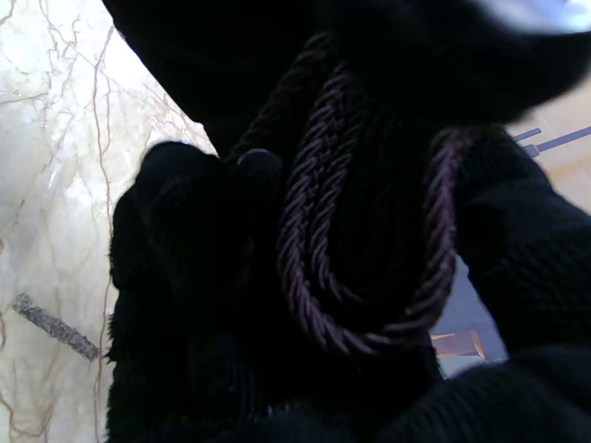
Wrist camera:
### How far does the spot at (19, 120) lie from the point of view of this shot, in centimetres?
about 19.4 centimetres

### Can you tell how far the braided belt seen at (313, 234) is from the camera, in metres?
about 0.077 metres

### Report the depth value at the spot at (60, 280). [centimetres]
about 18.8 centimetres

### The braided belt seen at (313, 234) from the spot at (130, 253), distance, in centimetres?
about 4.5 centimetres

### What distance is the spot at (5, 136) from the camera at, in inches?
about 7.2 inches

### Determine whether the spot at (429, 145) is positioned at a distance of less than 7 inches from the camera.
yes

